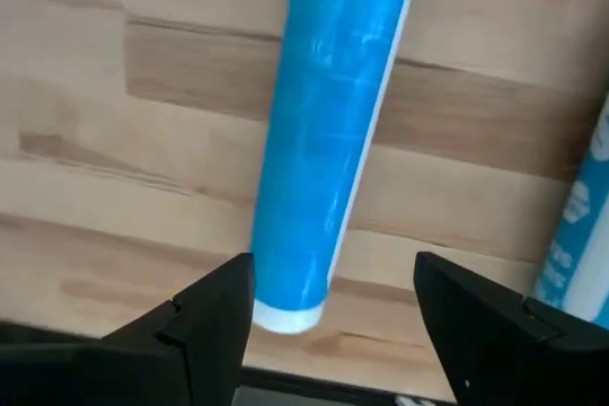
**If the wrist rolled 180 degrees so the camera is upside down, would the blue tube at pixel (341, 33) show up to the right or left of the blue canister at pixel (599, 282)?
A) right B) left**
A

**If the blue tube and the blue canister traded places, would the blue tube then be on the right or left of the blue canister in the photo?
A) left B) right**
B

